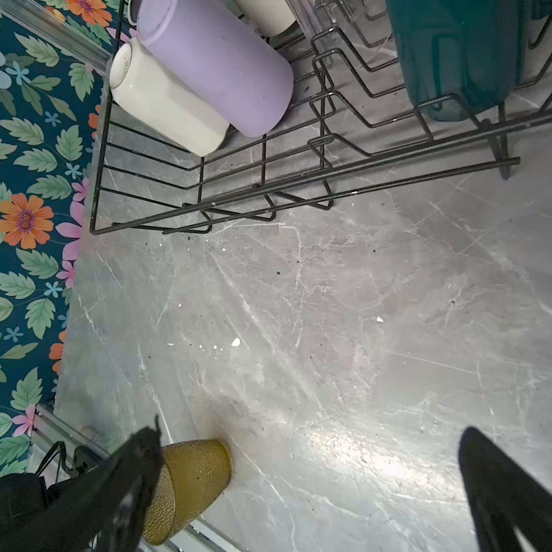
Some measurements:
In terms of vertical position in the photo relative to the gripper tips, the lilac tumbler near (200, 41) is further up.
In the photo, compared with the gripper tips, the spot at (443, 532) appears lower.
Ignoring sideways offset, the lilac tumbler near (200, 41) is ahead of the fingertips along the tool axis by 24.1 cm.
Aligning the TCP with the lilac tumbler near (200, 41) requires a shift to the left.
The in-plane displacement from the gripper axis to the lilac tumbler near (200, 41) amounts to 8.2 cm left and 12.8 cm up.
